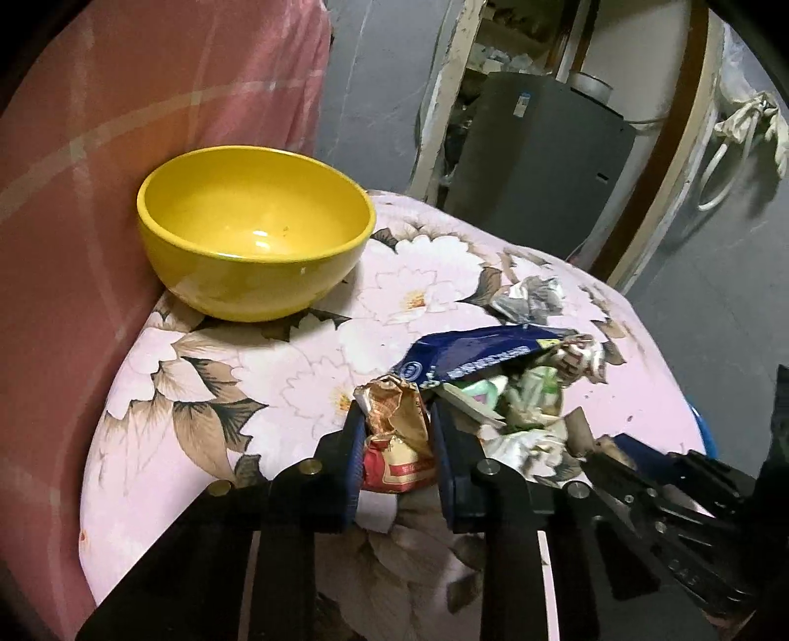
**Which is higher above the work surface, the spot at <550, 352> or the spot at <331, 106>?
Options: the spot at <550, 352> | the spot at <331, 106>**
the spot at <331, 106>

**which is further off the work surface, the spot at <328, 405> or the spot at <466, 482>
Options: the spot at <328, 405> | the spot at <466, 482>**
the spot at <466, 482>

